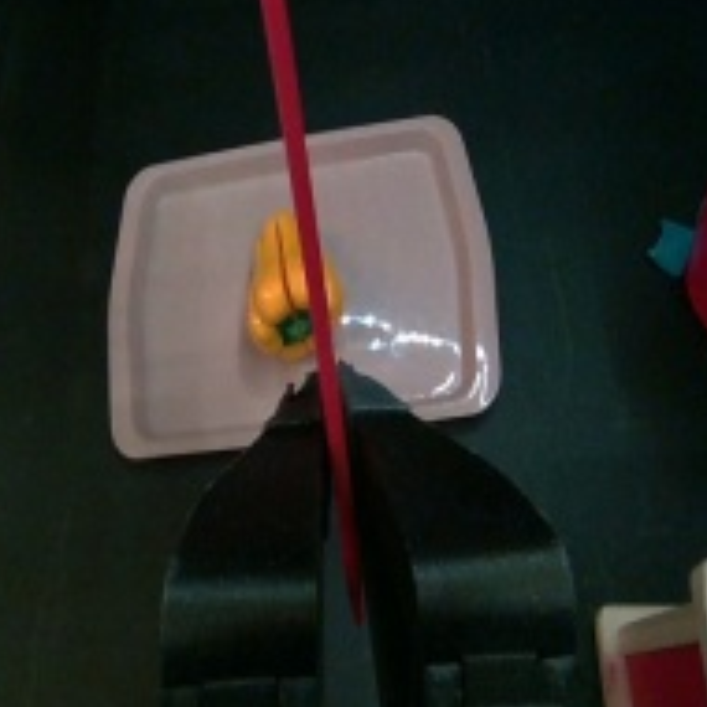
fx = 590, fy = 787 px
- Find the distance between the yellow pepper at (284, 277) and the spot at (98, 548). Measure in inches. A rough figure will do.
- approx 6 inches
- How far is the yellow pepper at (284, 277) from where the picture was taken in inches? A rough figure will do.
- Approximately 12 inches.
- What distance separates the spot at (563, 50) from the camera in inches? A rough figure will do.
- It's roughly 16 inches from the lens.
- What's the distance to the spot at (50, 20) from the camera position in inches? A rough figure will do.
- 17 inches.
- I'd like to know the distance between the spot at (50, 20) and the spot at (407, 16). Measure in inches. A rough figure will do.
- I'd say 11 inches.
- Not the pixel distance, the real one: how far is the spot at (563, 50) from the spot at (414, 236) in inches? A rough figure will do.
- Approximately 6 inches.
